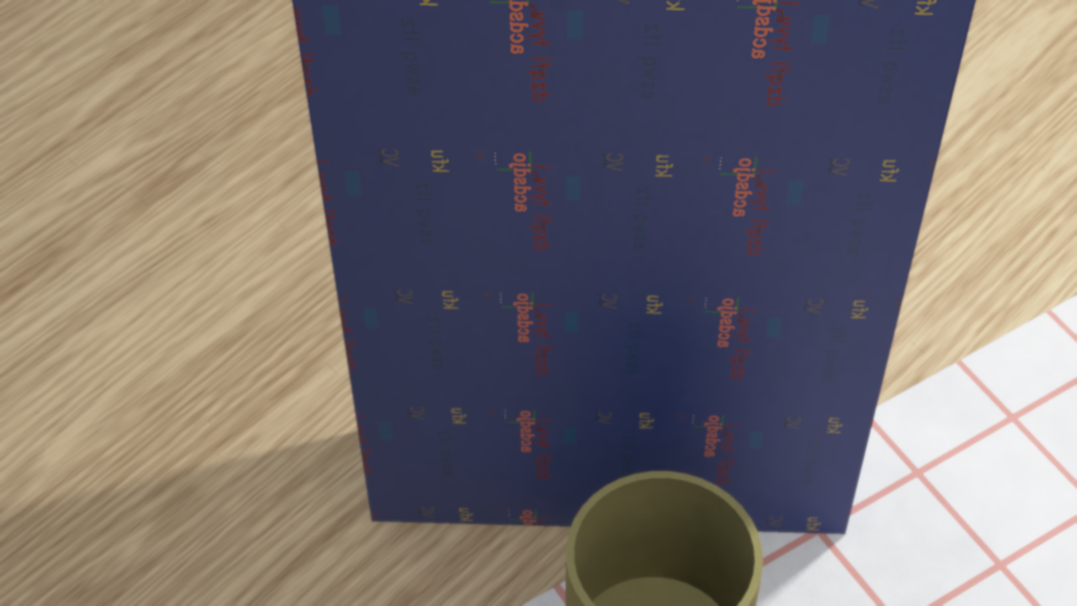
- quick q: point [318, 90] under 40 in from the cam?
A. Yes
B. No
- A
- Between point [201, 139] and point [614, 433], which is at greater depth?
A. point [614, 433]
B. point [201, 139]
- B
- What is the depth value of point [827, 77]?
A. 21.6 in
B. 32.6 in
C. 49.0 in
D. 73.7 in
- A
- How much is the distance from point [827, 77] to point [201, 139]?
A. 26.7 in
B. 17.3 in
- B
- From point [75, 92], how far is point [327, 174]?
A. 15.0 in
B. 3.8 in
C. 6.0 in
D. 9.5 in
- A
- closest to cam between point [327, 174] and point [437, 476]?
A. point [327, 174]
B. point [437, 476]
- A
